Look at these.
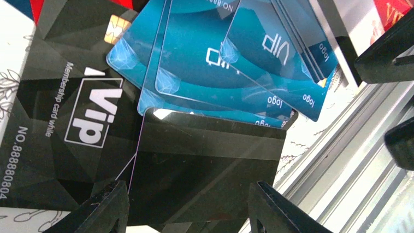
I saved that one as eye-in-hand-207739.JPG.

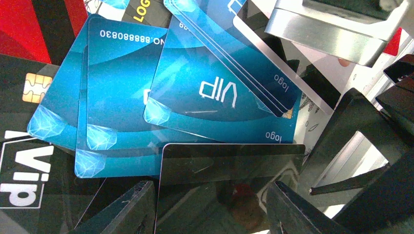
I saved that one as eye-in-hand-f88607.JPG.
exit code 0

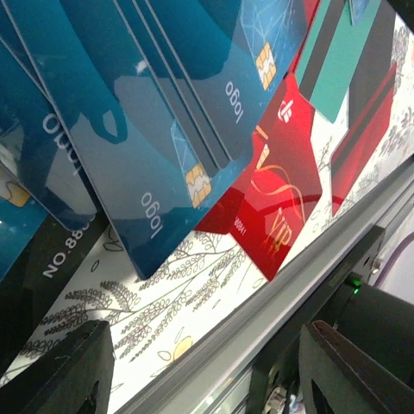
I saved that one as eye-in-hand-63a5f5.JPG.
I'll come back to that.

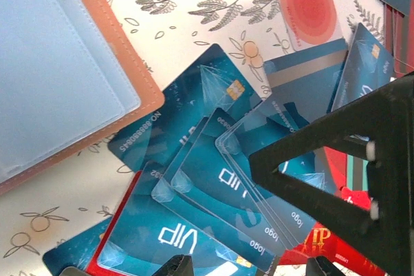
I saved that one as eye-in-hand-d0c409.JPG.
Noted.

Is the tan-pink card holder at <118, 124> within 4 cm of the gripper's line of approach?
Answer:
no
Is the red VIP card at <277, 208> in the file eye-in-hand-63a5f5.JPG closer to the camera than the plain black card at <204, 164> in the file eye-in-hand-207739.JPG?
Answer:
no
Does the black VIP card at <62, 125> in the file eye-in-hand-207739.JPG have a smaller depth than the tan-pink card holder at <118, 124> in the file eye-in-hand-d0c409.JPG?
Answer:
yes
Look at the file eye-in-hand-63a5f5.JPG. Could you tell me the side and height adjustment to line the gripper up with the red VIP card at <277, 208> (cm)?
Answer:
2.9 cm to the right / 0.5 cm up
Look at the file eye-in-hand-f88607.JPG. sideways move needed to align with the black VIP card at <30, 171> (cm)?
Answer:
7.1 cm to the left
